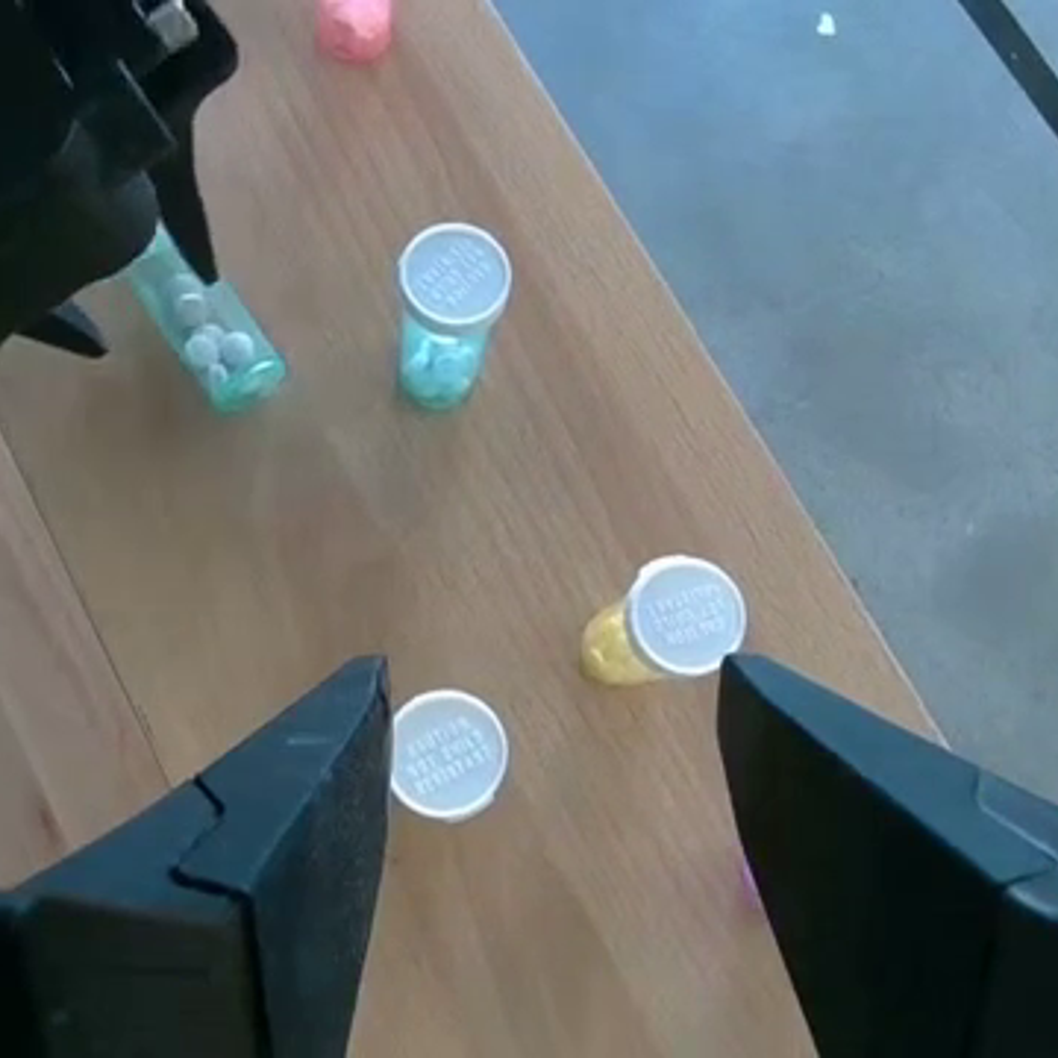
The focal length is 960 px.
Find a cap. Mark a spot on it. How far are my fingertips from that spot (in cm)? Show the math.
Where the fingertips would meet: at (573, 690), depth ≈ 10.9 cm
Cap: at (445, 730), depth ≈ 19.7 cm
Forward = object depth - fingertip depth = 19.7 - 10.9 = 8.8 cm
Right of the fingertips ≈ -1.8 cm
Down from the fingertips ≈ 2.3 cm
Total distance = sqrt(forward^2 + right^2 + down^2) = sqrt(8.8^2 + (-1.8)^2 + 2.3^2) = 9.3 cm
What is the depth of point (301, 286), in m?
0.289
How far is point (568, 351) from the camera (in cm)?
29.6
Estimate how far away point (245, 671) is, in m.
0.259
